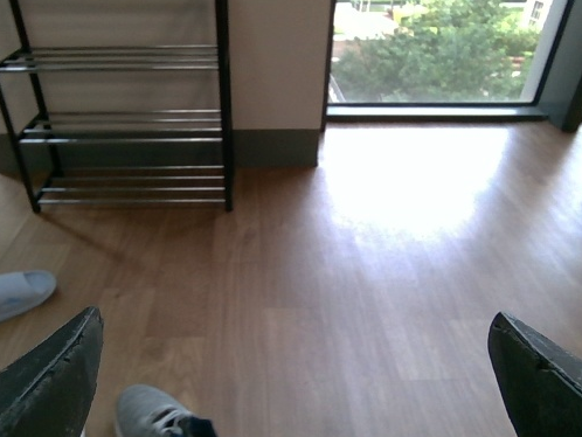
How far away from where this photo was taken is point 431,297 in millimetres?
889

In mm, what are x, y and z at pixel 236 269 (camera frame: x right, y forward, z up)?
(-109, 923, -101)

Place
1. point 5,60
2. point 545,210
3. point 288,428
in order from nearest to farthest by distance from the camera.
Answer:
1. point 288,428
2. point 5,60
3. point 545,210

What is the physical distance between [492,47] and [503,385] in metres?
1.722

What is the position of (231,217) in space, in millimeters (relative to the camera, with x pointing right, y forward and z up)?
(-137, 1073, 1)

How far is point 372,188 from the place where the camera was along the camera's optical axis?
1.212 meters

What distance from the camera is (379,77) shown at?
161.1 centimetres

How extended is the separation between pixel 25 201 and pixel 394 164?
0.975 metres

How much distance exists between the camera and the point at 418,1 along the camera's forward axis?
1.494 m

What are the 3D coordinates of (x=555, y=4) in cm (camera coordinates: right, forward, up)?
(83.0, 151.3, 67.5)

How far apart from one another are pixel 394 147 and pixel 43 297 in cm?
103.4

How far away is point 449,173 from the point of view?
130.3cm

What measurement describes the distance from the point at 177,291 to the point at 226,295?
9.3 cm

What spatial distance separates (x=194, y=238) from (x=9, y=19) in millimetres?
631

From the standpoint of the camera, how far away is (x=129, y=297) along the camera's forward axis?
33.15 inches

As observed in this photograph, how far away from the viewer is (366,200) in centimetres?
116.7

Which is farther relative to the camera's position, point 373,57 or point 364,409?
point 373,57

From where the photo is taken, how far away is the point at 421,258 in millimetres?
982

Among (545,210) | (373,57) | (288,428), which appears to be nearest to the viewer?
(288,428)

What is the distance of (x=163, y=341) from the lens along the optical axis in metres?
0.761

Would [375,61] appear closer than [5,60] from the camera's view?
No

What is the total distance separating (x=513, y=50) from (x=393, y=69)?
398mm

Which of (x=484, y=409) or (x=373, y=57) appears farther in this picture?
(x=373, y=57)
